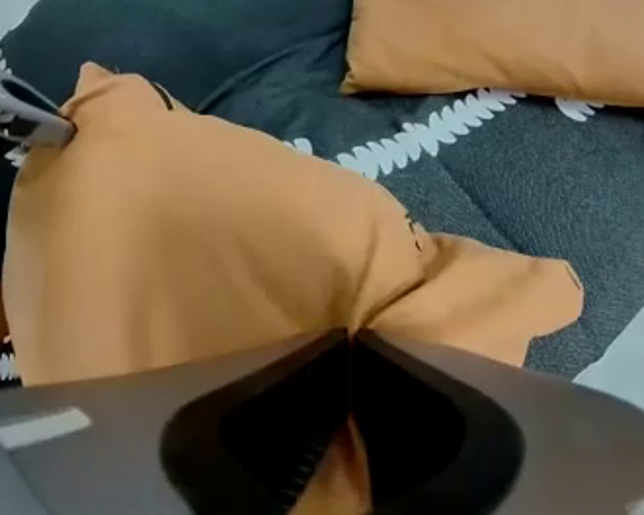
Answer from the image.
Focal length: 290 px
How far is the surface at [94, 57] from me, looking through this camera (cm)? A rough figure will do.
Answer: 30 cm
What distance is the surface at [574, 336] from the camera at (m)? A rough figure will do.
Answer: 0.19 m
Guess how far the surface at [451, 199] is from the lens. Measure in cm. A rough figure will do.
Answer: 26 cm
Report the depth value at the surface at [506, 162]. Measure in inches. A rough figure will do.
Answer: 10 in
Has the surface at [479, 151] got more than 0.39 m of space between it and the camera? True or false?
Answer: False
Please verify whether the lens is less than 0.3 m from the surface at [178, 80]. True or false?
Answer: False
